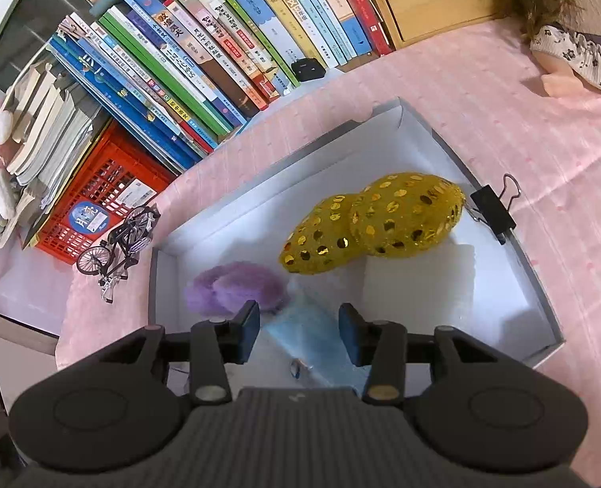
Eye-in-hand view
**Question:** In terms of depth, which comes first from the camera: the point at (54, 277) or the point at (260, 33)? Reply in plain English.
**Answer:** The point at (260, 33) is closest.

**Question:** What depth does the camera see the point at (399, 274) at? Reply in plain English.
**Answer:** The depth is 147 mm.

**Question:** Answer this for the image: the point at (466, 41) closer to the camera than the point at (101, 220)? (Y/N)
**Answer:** Y.

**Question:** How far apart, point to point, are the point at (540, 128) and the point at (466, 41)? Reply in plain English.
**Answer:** They're about 162 mm apart.

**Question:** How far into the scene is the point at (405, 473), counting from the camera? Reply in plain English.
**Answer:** Somewhere near 35 mm.

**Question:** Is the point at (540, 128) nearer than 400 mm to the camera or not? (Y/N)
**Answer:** Y.

